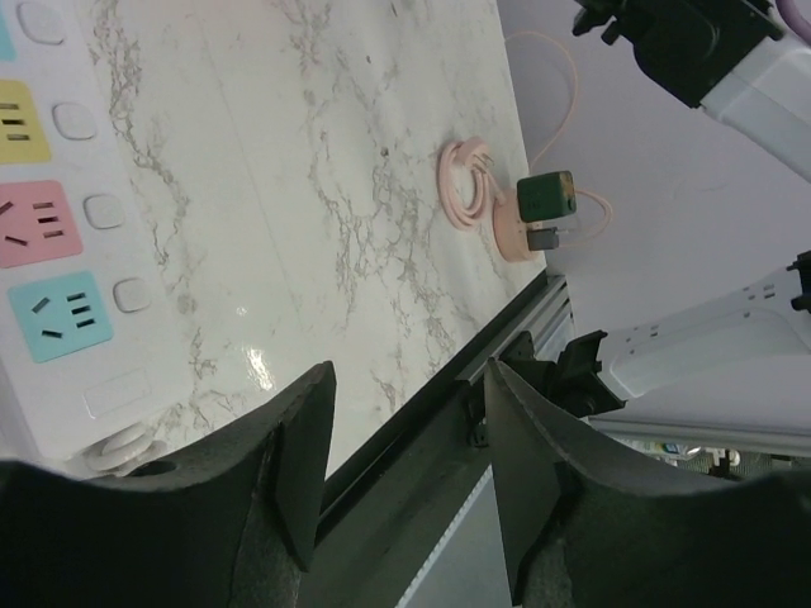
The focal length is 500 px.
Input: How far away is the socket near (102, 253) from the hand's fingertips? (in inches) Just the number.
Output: 6.8
